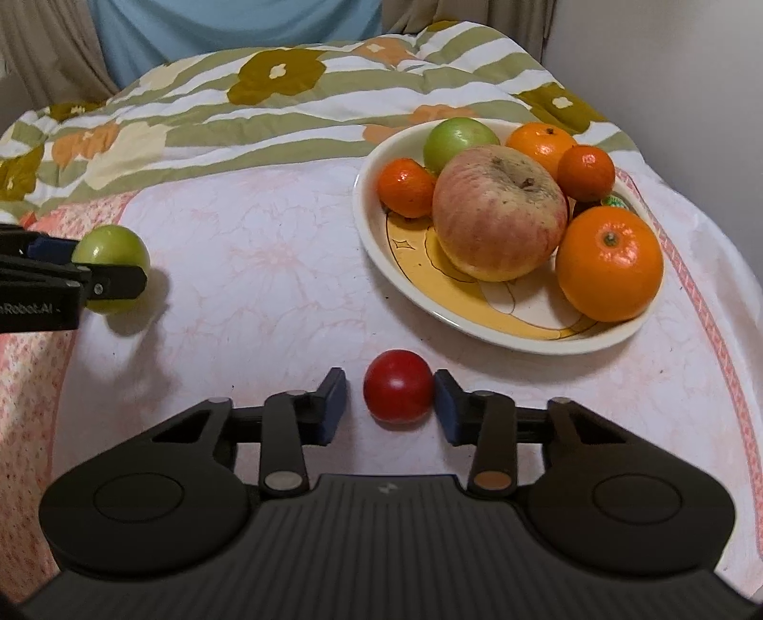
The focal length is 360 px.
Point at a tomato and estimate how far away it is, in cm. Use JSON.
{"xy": [397, 392], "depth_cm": 13.9}
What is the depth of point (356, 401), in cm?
16.6
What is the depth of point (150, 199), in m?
0.256
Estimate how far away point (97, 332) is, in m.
0.182
